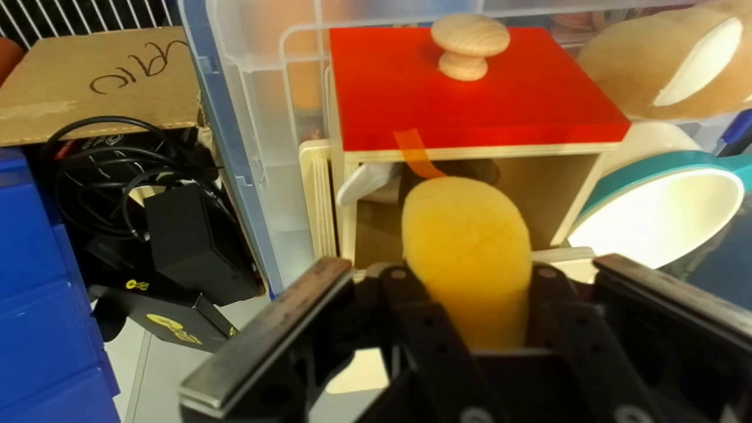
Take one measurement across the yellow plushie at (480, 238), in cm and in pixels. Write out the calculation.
True size ≈ 4.0 cm
Edges: (402, 243), (529, 235)
Apparent size = sqrt((529 - 402)^2 + (243 - 235)^2) = 127 px
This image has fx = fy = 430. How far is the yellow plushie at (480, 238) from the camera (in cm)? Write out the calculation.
Depth = focal length * true size / apparent size = 430 * 4.0 / 127 = 13.5 cm
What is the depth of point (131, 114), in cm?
43.5
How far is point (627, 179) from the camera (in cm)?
26.9
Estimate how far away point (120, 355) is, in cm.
137.1
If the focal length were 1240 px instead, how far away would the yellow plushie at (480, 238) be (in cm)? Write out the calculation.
Depth = focal length * true size / apparent size = 1240 * 4.0 / 127 = 39.1 cm
